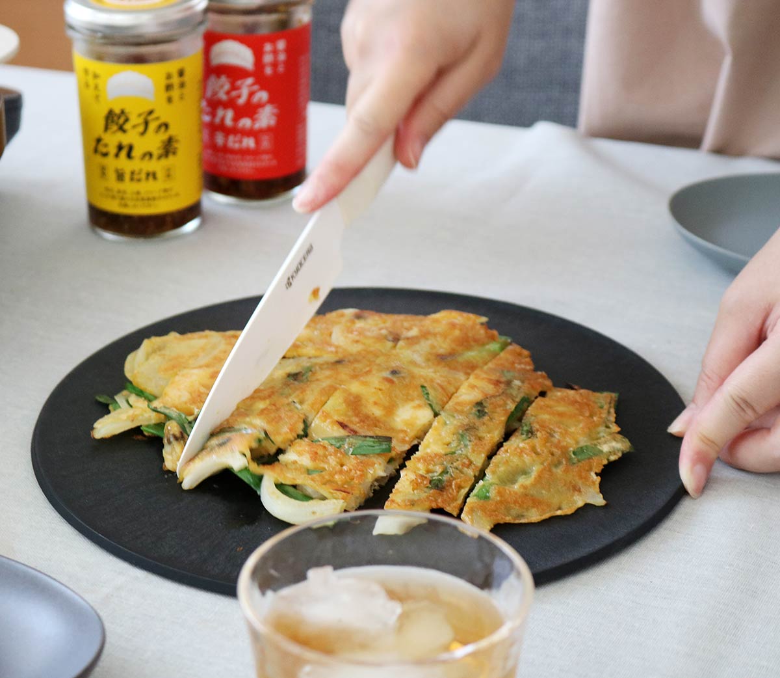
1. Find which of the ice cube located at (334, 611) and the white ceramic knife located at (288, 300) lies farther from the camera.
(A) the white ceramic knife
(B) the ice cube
(A)
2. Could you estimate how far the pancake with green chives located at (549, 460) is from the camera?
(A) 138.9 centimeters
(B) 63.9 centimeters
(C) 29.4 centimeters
(B)
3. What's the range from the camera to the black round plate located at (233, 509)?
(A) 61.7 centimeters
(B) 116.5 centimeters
(A)
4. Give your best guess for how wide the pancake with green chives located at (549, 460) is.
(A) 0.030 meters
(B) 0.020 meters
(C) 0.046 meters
(C)
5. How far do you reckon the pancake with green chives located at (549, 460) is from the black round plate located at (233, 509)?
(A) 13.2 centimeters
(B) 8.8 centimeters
(A)
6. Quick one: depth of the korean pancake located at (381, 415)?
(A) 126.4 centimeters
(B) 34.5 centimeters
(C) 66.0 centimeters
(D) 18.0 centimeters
(C)
